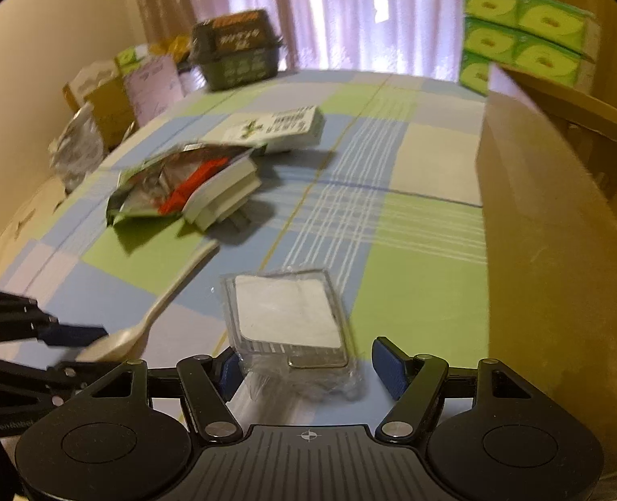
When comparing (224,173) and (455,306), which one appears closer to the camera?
(455,306)

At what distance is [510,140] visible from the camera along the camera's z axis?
0.165 m

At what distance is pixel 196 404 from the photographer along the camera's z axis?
63 millimetres

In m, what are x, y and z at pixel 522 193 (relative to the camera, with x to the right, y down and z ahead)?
(0.123, -0.035, 0.140)

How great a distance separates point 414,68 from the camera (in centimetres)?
120.1

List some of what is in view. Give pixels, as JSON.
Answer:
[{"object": "clear plastic packet", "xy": [289, 318]}]

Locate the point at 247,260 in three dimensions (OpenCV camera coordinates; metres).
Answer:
(-0.048, 0.008, 0.238)

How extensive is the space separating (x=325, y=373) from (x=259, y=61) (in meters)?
0.643

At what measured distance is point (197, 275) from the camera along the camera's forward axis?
23.2cm

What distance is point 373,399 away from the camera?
0.503 ft

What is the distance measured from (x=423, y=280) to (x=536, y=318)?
0.349ft

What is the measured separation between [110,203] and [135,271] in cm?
6.8

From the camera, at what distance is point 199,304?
0.212m

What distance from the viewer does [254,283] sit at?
0.146m

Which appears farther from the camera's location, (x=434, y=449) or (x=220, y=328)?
(x=220, y=328)

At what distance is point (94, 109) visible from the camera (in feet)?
3.048

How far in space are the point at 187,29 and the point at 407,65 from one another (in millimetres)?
1224

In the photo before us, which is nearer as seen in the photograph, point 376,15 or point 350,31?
point 376,15
